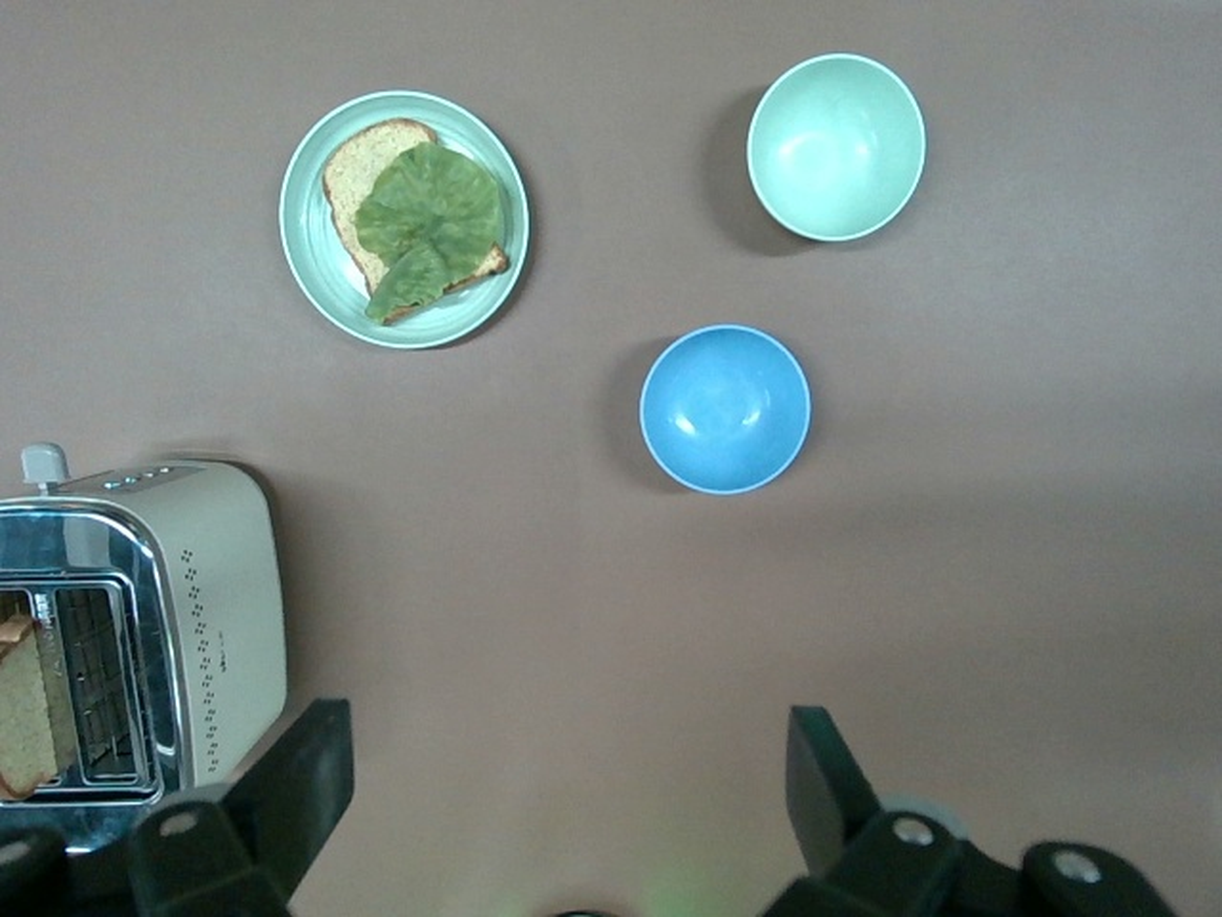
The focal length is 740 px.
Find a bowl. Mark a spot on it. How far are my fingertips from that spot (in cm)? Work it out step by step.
Where the fingertips would meet: at (570, 746), depth ≈ 16.4 cm
Bowl: at (837, 125), depth ≈ 58.7 cm
Forward = object depth - fingertip depth = 58.7 - 16.4 = 42.3 cm
Right of the fingertips ≈ 18.6 cm
Down from the fingertips ≈ -33.5 cm
Total distance = sqrt(forward^2 + right^2 + down^2) = sqrt(42.3^2 + 18.6^2 + (-33.5)^2) = 57.1 cm
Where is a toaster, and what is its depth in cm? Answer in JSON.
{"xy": [142, 568], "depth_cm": 47.4}
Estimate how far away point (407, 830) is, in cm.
70.5
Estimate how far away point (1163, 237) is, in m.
0.619
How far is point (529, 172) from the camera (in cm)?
60.8
